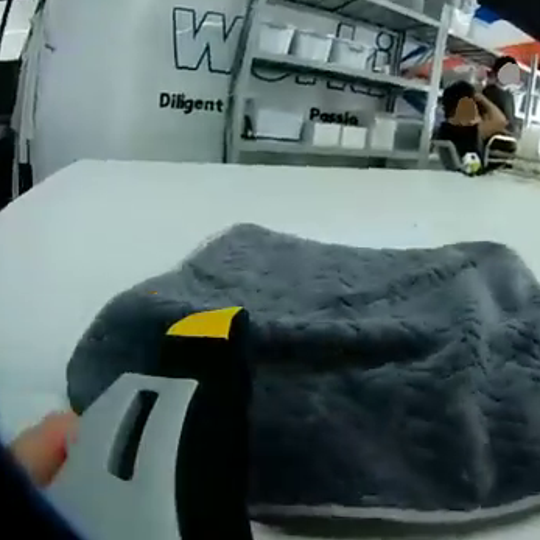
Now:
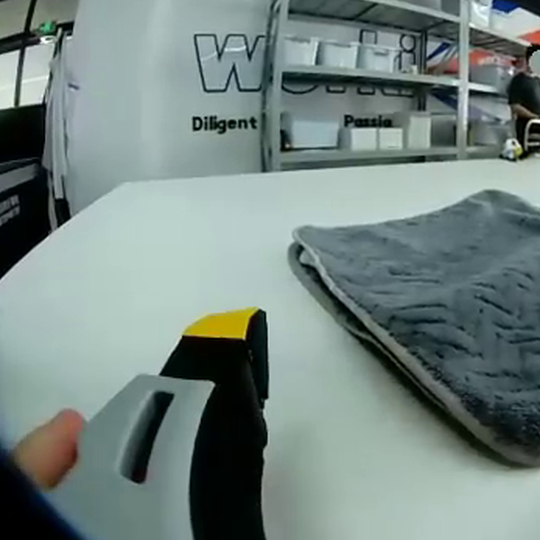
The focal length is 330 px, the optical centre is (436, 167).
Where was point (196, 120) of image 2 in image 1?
[164, 96]
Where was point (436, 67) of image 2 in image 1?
[409, 70]
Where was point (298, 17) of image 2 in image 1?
[277, 3]
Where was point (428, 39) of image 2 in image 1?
[406, 40]
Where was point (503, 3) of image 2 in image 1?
[486, 13]
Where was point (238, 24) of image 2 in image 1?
[219, 2]
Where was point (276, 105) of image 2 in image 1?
[243, 90]
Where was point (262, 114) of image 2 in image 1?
[229, 97]
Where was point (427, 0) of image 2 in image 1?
[410, 1]
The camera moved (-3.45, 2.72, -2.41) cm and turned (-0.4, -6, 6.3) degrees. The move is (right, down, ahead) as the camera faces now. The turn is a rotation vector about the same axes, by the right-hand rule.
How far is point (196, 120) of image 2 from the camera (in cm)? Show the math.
In image 1: (164, 96)
Lens distortion: too large to triangulate
Depth by eye ≈ 197.8 cm
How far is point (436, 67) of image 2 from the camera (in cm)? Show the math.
In image 1: (409, 70)
Lens distortion: small
Without the rotation = (409, 70) rotated by (0.4, 6, -6.3) degrees = (433, 70)
Parallax in x = 433 - 436 = -3 px, too small to triangulate
Depth by eye ≈ 324.3 cm
